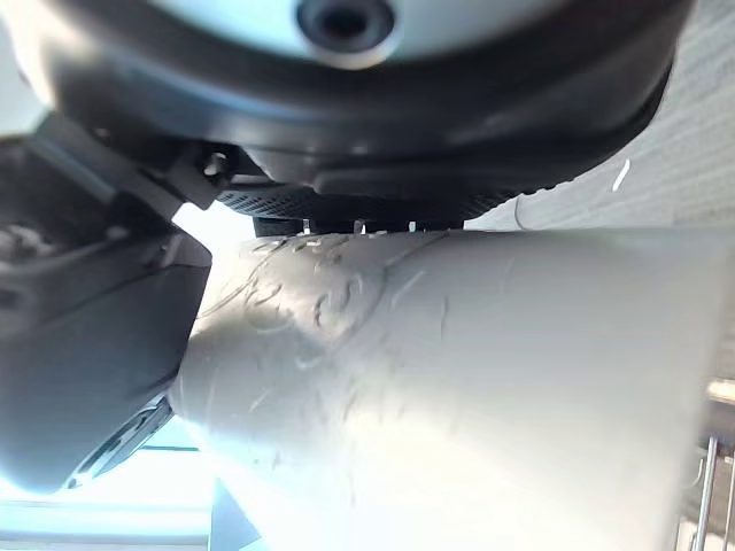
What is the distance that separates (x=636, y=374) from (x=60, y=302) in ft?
0.276

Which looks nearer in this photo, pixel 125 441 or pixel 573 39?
pixel 573 39

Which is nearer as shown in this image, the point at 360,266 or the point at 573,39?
the point at 573,39

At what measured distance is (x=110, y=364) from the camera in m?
0.062

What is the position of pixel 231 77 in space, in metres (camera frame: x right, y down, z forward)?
(-0.017, -0.026, 0.043)

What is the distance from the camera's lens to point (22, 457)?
5.6 cm

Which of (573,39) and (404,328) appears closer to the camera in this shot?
(573,39)

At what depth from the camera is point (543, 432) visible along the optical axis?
0.049 metres

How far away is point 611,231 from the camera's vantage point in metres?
0.061

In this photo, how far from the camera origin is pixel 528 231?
67 mm

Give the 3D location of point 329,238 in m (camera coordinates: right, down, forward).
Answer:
(-0.009, -0.013, 0.087)

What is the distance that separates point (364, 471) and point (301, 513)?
0.66 inches

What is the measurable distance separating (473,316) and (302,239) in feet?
0.166

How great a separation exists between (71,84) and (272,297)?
0.049 metres

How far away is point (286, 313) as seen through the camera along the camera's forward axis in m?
0.076

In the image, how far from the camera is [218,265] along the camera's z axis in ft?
0.326

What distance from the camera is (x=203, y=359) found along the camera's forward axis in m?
0.081
